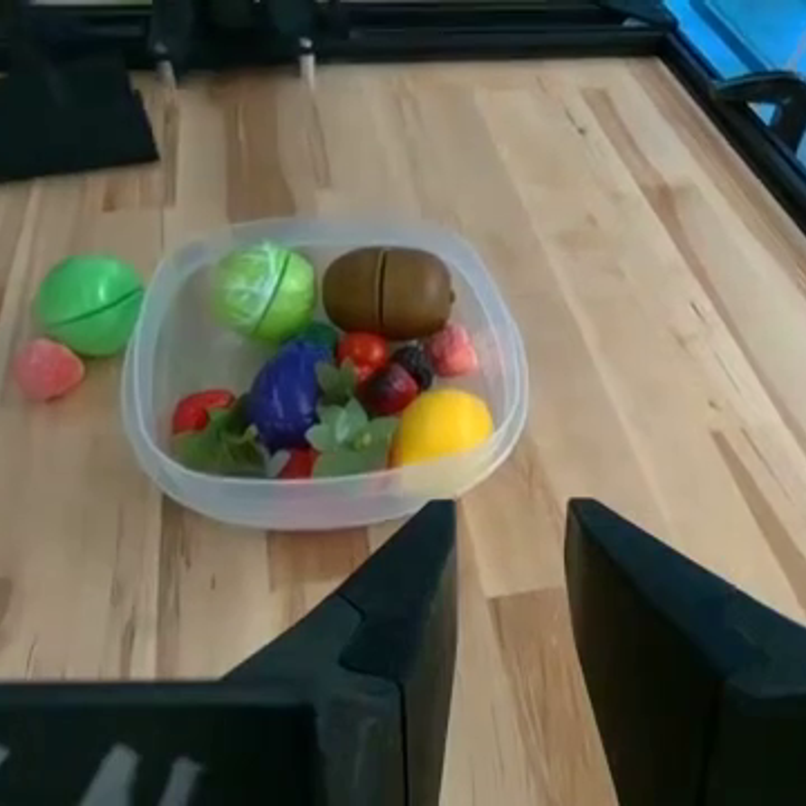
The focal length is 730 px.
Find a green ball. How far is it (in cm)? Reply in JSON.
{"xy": [88, 296], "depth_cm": 34.1}
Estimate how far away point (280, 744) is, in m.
0.036
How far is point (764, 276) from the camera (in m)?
0.462
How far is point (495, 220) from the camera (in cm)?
47.4
